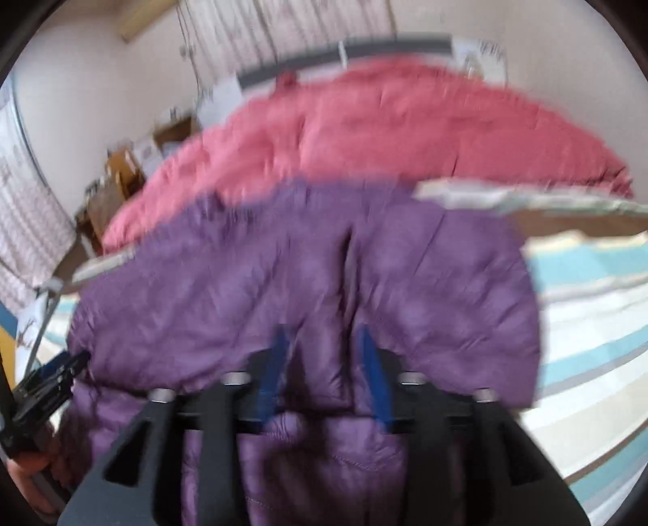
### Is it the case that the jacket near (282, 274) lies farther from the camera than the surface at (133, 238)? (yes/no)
No

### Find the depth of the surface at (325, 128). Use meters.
Around 0.530 meters.

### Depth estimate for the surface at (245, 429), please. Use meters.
The camera is 0.062 meters from the surface at (245, 429).

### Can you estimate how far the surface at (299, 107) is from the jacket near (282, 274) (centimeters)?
~96.1 centimeters

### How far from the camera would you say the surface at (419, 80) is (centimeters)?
It's roughly 109.3 centimeters from the lens.

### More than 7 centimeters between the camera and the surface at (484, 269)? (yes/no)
Yes

